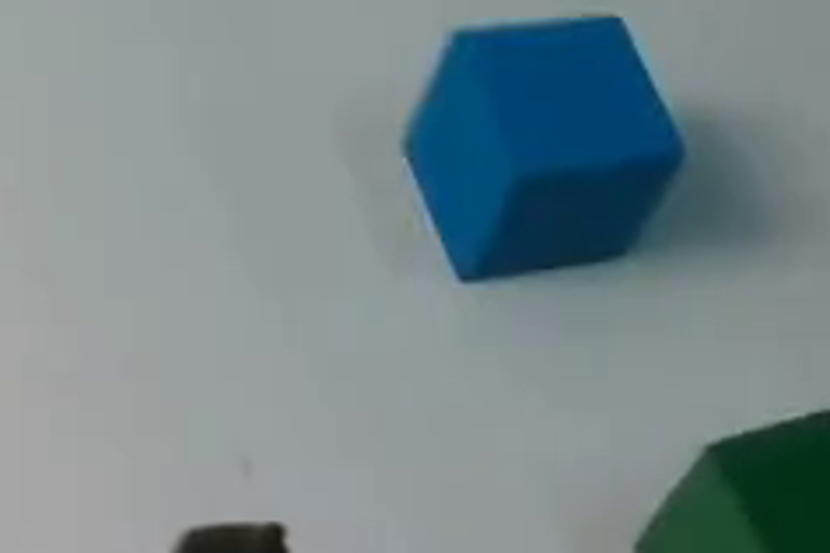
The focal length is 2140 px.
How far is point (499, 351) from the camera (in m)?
0.555
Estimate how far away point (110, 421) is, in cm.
51.2
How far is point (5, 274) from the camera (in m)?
0.533
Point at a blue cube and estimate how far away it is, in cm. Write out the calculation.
Pixel: (544, 141)
Endpoints: (412, 164), (675, 122)
Apparent span = sqrt((675 - 412)^2 + (164 - 122)^2) = 266 px
Real span: about 7.2 cm
Depth = focal length * real span / apparent span = 2140 * 7.2 / 266 = 57.9 cm
